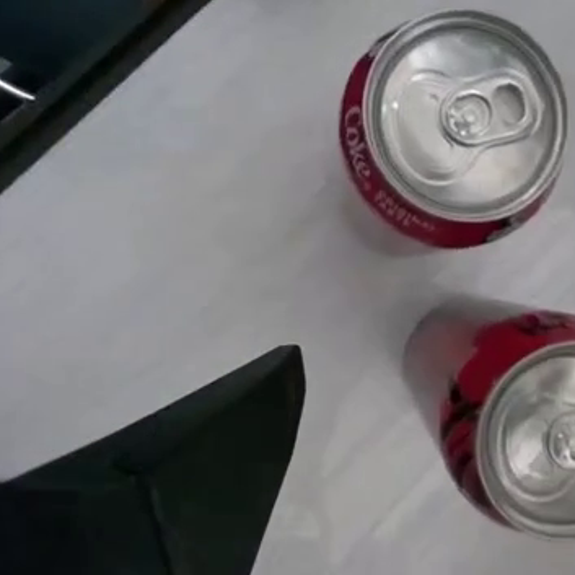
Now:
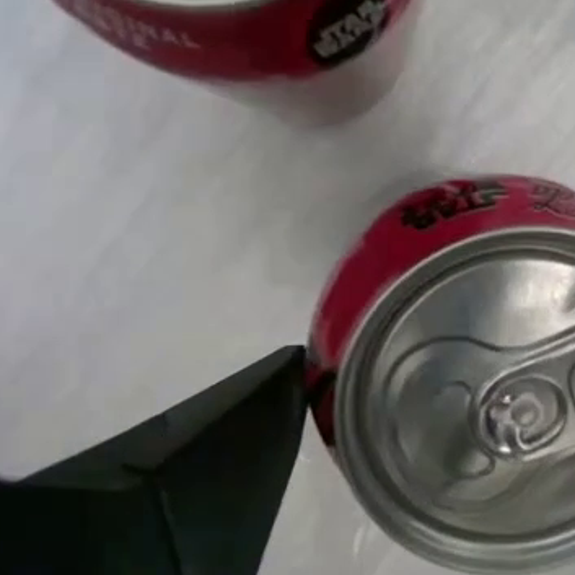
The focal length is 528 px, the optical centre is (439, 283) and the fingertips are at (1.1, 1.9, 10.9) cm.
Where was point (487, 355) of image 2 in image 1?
[558, 406]
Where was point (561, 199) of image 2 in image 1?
out of view
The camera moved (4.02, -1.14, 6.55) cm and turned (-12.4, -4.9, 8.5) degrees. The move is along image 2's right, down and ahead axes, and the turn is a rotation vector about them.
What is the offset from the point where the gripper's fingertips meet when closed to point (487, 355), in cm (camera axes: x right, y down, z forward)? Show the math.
Match in image 1: (558, 406)
Lens distortion: small
With the camera's turn undone = (558, 406) rotated by (12.4, 4.9, -8.5) degrees = (612, 269)
Disparity in x = 612 − 487 = 125 px
Pixels from centre = 612 − 439 = 173 px
Depth = (focal length × move right − pixels from centre × move ahead) / disparity = (528 × 4.02 − 173 × 6.55) / 125 = (2122.56 − 1133.15) / 125 = 989.41 / 125 = 7.9 cm
Right of the camera = (x − centre x) × depth / focal length = (487 − 439) × 7.9 / 528 = 0.7 cm
Down from the camera = (y − centre y) × depth / focal length = (355 − 283) × 7.9 / 528 = 1.1 cm
Offset = (right, down, depth) − fingertips = (0.7, 1.1, 7.9) − (1.1, 1.9, 10.9) = (-0.4, -0.8, -3.0) cm
Is that point where the fingertips would close? maybe
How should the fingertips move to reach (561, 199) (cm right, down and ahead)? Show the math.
Match in image 1: out of view, so can't triangulate
Depth ≈ 9.0 cm
Right of the camera = (x − centre x) × depth / focal length = (561 − 439) × 9.0 / 528 = 2.1 cm
Down from the camera = (y − centre y) × depth / focal length = (199 − 283) × 9.0 / 528 = -1.4 cm
Offset = (right, down, depth) − fingertips = (2.1, -1.4, 9.0) − (1.1, 1.9, 10.9) = (1.0, -3.3, -1.9) cm
Is that point where the fingertips would close? no
